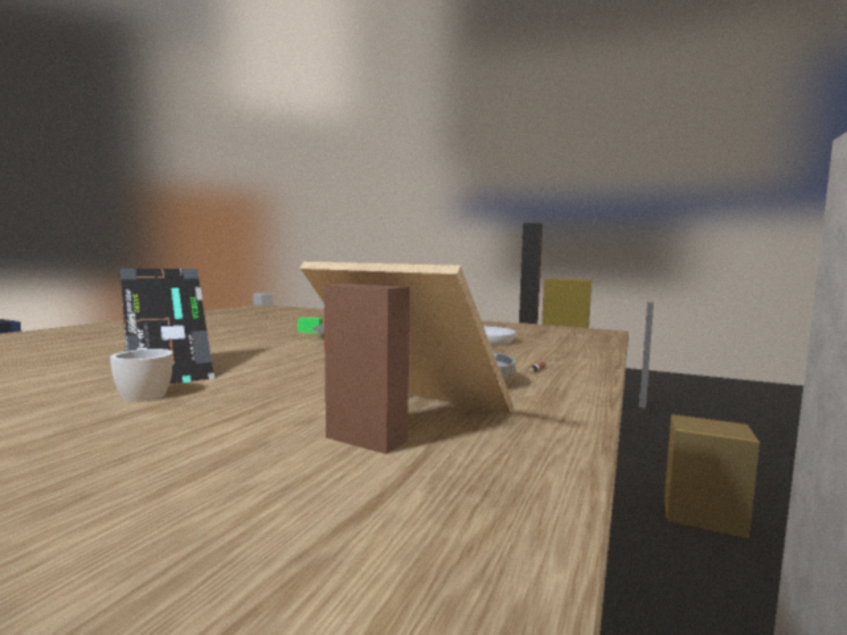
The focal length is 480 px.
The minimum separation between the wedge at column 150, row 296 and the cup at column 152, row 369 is 24 millimetres.
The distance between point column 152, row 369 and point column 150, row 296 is 171 millimetres.
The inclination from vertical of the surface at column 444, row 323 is 42 deg.
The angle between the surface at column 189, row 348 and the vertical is 38 deg.
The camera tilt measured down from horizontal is 7 deg.
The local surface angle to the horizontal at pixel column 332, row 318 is 90 deg.
